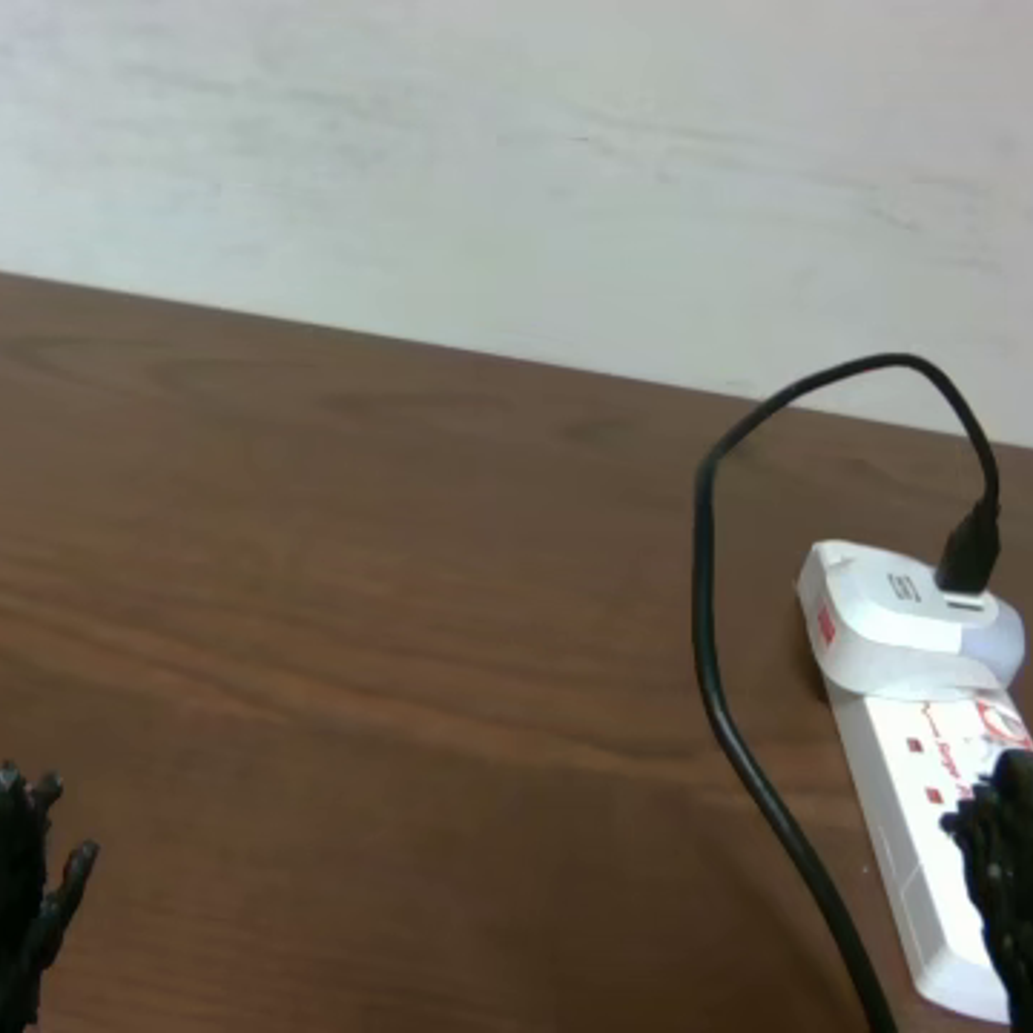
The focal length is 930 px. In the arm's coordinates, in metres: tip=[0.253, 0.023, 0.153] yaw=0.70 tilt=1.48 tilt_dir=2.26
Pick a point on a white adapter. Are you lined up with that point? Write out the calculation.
White adapter: at (919, 649)
Where the gripper would land if it went straight down: below the picture
Error right in the picture: about 0.164 m
Error up in the picture: about 0.195 m
Picture right, in the arm's axes = (cos(yaw), sin(yaw)) = (cos(0.70), sin(0.70)) = (0.765, 0.644)
Picture up, in the arm's axes = (-sin(yaw), cos(yaw)) = (-0.644, 0.765)
Move = error right * picture right + error up * picture up = 0.164 * (0.765, 0.644) + 0.195 * (-0.644, 0.765) = (0.000, 0.255) m
New position = tip + move = (0.253, 0.023) + (0.000, 0.255) = (0.253, 0.278) m
Distance to move = sqrt(0.000^2 + 0.255^2) = 0.255 m
Lined up (within 0.02 m)? 0.255 >= 0.02, so no
